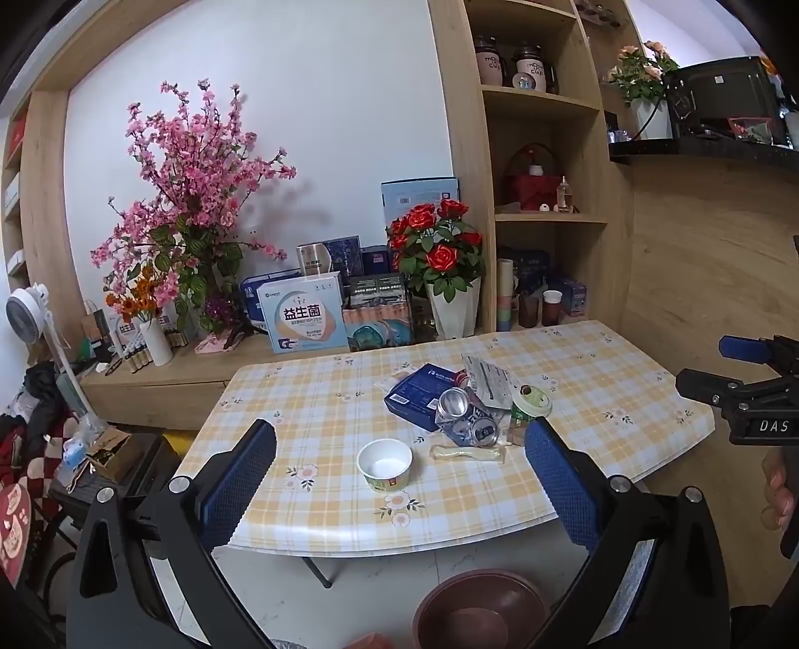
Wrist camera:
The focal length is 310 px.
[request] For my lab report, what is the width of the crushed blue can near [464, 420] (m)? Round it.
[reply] 0.08 m
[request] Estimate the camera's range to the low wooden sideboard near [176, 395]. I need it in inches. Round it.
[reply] 36 in
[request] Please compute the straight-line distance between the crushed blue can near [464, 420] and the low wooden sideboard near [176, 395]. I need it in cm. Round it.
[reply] 103 cm
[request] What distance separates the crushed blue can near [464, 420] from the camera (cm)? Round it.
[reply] 50 cm
